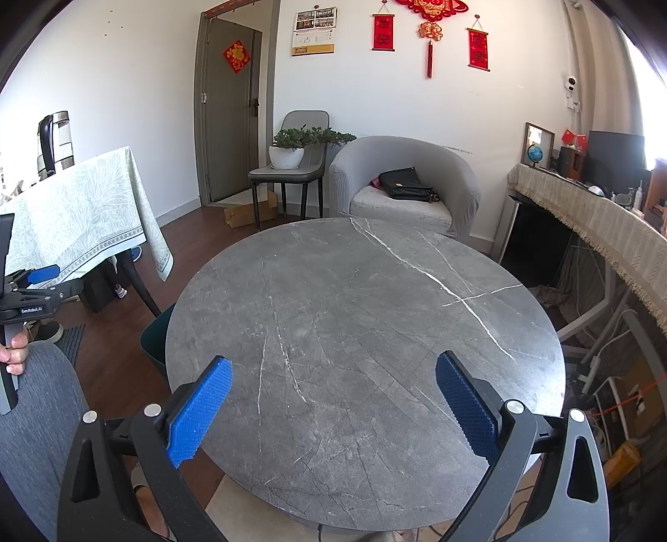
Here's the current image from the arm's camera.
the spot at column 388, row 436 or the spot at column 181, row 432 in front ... the spot at column 181, row 432
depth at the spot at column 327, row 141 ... 141 centimeters
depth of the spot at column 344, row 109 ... 142 centimeters
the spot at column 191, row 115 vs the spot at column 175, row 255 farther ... the spot at column 191, row 115
